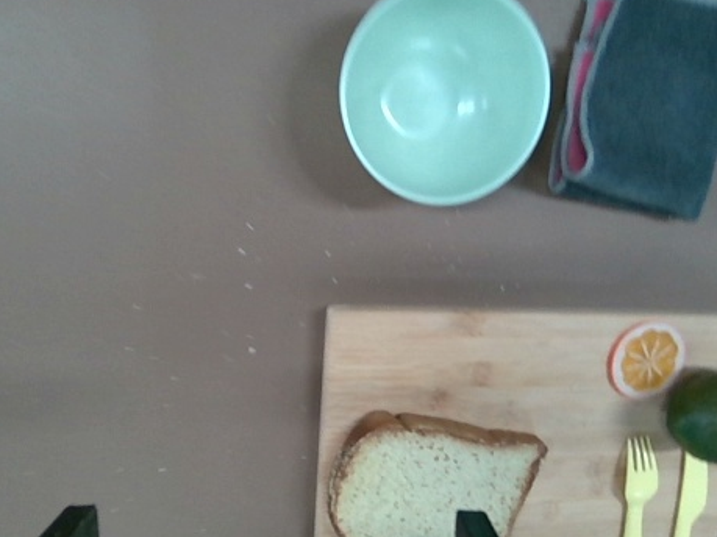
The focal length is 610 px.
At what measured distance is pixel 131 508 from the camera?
16.36 inches

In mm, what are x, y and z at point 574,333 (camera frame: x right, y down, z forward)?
(151, 46, 431)

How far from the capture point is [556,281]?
437 mm

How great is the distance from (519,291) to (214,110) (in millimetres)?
239

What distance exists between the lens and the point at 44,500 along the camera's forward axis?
0.403m

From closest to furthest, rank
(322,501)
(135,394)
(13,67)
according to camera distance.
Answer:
(13,67)
(135,394)
(322,501)

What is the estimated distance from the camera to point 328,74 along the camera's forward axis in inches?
15.02

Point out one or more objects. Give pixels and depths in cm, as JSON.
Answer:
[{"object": "board", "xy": [491, 380], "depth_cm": 42.8}, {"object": "orange slice", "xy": [645, 359], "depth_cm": 43.9}, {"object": "yellow fork", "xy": [631, 520], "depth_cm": 46.8}, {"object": "yellow knife", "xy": [681, 526], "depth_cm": 47.8}]

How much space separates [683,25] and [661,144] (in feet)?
0.242

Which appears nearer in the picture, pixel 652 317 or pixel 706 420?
pixel 706 420

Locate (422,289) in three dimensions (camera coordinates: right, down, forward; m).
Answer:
(0.044, 0.015, 0.421)

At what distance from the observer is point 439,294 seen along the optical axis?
0.424 metres

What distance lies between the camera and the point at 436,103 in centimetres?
38.3

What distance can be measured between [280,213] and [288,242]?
2.0 cm

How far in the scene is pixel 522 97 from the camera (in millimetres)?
361

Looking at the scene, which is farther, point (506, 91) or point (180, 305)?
point (180, 305)

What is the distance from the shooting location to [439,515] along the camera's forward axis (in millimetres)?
423

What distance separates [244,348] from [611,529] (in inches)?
12.63
